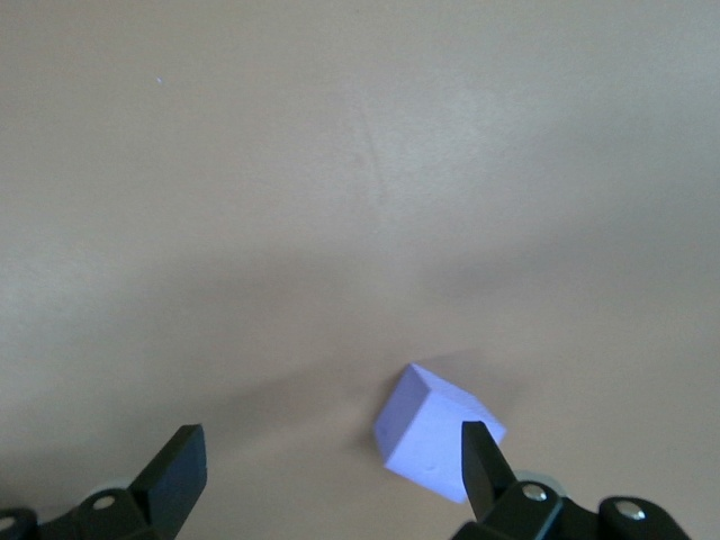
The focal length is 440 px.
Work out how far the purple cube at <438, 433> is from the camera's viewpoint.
About 282 mm
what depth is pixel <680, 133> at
About 340 mm
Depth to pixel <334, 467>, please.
About 339 mm
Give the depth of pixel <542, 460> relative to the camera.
About 361 mm
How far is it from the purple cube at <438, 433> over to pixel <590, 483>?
About 186 mm
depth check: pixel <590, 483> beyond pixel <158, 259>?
Yes
